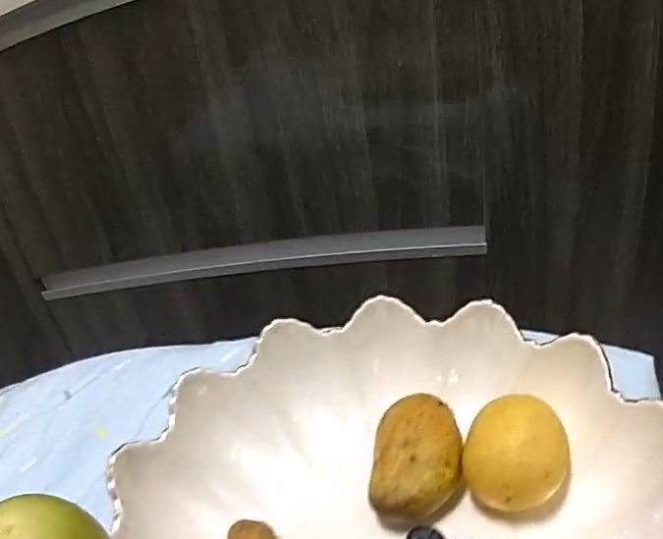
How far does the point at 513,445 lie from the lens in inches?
10.41

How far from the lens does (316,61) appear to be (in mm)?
575

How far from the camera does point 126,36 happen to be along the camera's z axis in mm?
577

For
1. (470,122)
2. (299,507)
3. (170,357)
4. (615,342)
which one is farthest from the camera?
(615,342)

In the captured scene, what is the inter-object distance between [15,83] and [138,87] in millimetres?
162

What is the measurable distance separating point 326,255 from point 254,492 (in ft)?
1.30

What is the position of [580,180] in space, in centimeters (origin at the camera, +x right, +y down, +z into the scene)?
(25.7, -10.3, 59.9)

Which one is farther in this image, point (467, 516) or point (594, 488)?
point (467, 516)

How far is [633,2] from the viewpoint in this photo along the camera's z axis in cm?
49.0

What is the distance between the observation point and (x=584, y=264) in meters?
0.65

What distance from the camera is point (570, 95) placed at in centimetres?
55.3

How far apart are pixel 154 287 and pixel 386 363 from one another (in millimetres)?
472

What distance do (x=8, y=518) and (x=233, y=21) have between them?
0.52 meters

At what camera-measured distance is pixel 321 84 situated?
588 millimetres

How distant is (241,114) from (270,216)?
0.405 ft

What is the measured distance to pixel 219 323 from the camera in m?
0.77

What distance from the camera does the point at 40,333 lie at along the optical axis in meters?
0.81

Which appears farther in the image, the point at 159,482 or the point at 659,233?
the point at 659,233

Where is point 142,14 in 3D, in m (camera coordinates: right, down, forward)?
(-0.196, -0.267, 0.562)

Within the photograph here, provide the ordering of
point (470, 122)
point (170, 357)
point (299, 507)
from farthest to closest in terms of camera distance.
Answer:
point (470, 122)
point (170, 357)
point (299, 507)

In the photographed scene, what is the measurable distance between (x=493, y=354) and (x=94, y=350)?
2.158ft

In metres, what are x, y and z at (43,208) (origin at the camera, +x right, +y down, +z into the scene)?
(-0.360, -0.091, 0.700)

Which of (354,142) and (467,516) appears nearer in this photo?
(467,516)
